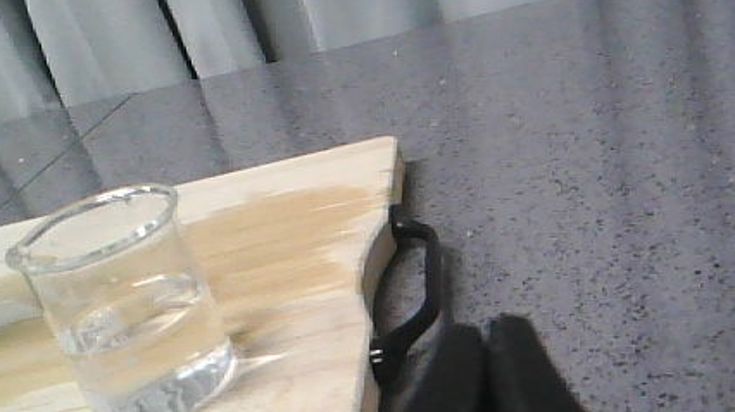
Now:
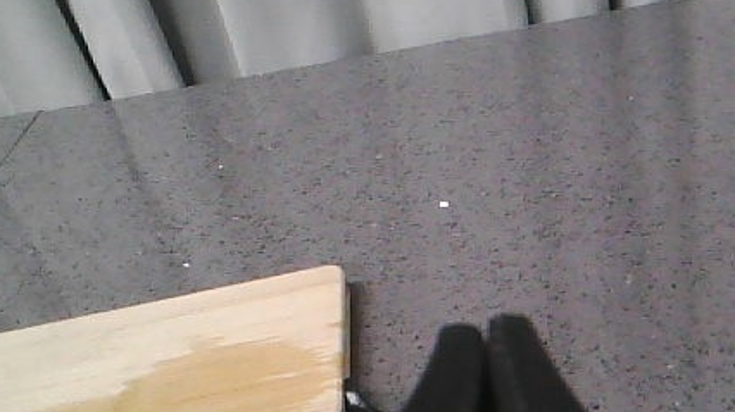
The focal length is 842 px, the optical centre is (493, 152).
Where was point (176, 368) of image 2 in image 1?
[231, 212]
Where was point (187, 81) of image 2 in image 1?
[269, 59]
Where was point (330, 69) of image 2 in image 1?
[402, 37]
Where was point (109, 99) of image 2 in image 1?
[197, 78]
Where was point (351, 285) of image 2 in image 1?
[407, 161]
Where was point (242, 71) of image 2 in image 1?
[320, 47]
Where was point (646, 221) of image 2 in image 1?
[710, 91]
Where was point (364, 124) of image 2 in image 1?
[431, 66]
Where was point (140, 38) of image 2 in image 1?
[226, 15]
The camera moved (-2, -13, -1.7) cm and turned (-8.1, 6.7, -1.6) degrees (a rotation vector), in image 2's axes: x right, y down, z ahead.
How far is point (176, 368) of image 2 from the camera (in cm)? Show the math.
Match in image 1: (231, 212)
Lens distortion: small
Corrected for the turn = (231, 212) rotated by (8.1, -6.7, 1.6) degrees = (118, 84)
Disparity in y = 84 - 368 = -284 px
Pixels from centre = 84 - 152 = -68 px
Depth = (focal length · move down - pixels from centre · move ahead) / disparity = (842 · (-13) - (-68) · (-1.7)) / (-284) = (-10946 - 115.6) / (-284) = -11061.6 / (-284) = 38.9 cm
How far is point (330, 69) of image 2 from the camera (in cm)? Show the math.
Match in image 1: (402, 37)
Lens distortion: small
Corrected for the turn = (402, 37) rotated by (8.1, -6.7, 1.6) degrees = (301, -95)
Disparity in y = -95 - 69 = -164 px
Pixels from centre = -95 - 152 = -247 px
Depth = (focal length · move down - pixels from centre · move ahead) / disparity = (842 · (-13) - (-247) · (-1.7)) / (-164) = (-10946 - 419.9) / (-164) = -11365.9 / (-164) = 69.3 cm
